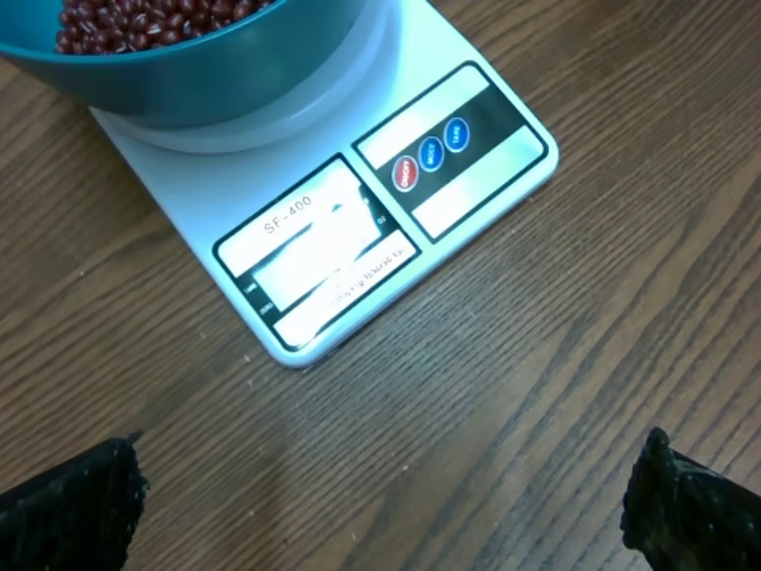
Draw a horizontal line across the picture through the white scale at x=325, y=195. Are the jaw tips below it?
Yes.

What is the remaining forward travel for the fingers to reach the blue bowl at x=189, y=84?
It's 0.099 m.

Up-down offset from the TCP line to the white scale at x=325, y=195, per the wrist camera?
About 0.011 m up.

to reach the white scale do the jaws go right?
No.

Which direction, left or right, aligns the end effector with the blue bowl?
My answer: left.

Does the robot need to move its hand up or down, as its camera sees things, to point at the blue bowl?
Go up.

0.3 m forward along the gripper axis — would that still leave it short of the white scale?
No.

